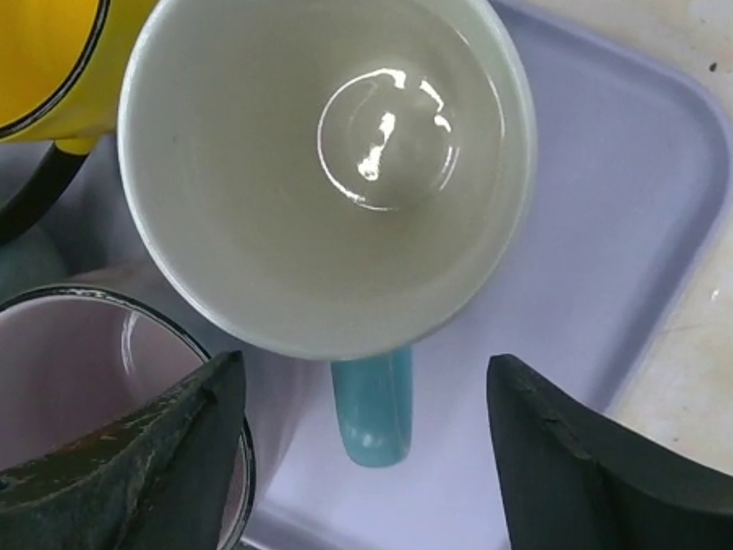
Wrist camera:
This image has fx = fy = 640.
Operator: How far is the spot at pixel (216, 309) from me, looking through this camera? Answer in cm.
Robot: 13.2 cm, roughly.
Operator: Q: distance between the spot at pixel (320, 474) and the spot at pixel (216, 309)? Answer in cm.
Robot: About 14.1 cm.
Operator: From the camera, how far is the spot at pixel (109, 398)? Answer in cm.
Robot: It's about 23.0 cm away.
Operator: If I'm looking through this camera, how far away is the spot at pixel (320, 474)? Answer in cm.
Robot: About 25.2 cm.
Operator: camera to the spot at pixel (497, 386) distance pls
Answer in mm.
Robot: 131 mm, roughly.
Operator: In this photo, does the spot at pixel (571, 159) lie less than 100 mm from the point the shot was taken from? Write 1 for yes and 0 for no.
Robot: 0
